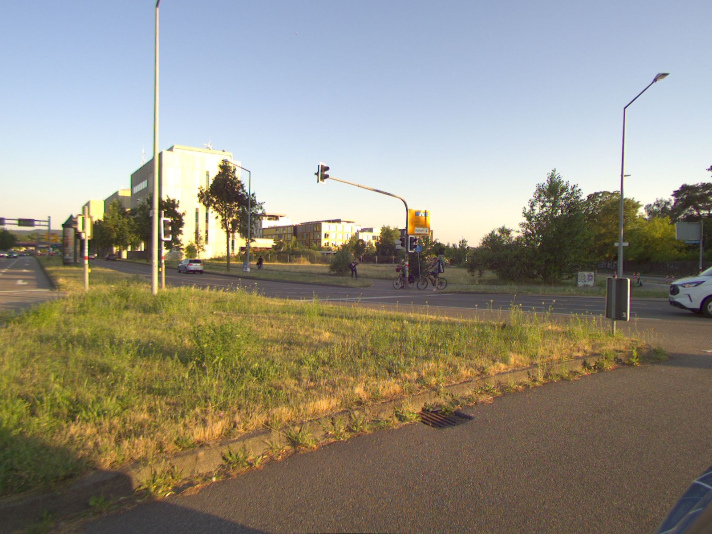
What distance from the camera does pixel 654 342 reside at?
7554mm

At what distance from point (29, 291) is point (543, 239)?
30647 mm

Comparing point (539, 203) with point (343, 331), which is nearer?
point (343, 331)

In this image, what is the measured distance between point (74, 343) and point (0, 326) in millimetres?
2981

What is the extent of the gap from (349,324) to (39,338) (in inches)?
201

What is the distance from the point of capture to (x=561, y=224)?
100ft

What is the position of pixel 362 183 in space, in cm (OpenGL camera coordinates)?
(37, 435, -2391)

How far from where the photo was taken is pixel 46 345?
6.14 meters

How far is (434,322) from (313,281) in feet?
71.9

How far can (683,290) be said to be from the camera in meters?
14.1

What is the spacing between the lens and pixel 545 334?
7.86m

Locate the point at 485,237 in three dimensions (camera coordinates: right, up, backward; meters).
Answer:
(9.35, 2.02, -32.05)

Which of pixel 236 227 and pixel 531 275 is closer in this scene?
pixel 531 275

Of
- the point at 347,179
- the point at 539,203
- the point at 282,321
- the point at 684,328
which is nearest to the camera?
the point at 282,321

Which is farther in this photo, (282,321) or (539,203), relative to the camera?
(539,203)

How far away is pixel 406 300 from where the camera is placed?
17.4 metres

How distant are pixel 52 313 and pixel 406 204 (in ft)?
65.9

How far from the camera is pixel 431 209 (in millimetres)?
26518

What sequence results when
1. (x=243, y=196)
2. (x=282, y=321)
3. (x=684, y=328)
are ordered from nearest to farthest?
1. (x=282, y=321)
2. (x=684, y=328)
3. (x=243, y=196)

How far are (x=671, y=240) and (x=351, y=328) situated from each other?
2866 inches

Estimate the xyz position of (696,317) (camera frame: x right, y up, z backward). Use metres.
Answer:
(9.86, -1.41, -12.87)

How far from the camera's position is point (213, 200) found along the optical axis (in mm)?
46640

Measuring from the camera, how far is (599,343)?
24.2 ft
